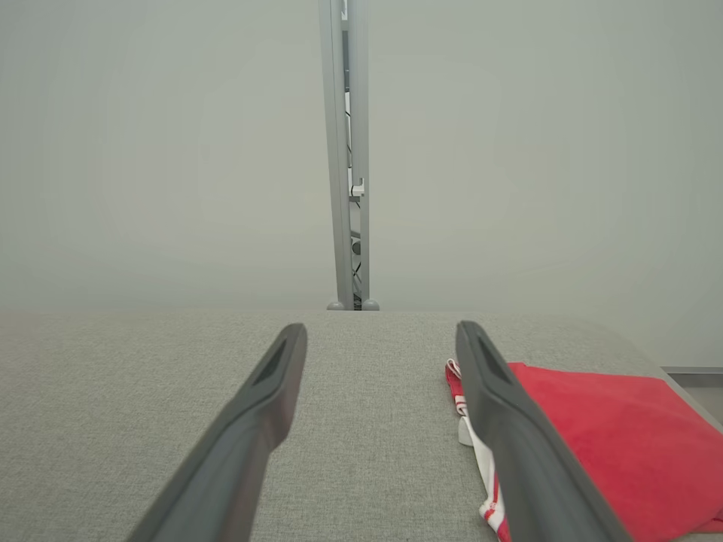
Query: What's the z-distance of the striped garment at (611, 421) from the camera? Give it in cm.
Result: Roughly 26.3 centimetres from the viewpoint.
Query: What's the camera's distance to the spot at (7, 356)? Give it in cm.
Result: The camera is 41.2 centimetres from the spot at (7, 356).
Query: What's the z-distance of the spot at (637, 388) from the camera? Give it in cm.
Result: 31.7 centimetres from the camera.
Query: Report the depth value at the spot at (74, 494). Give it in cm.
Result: Roughly 24.7 centimetres from the viewpoint.
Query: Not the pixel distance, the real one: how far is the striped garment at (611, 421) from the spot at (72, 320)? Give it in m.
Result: That's roughly 0.628 metres.
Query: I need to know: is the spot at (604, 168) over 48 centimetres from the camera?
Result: Yes
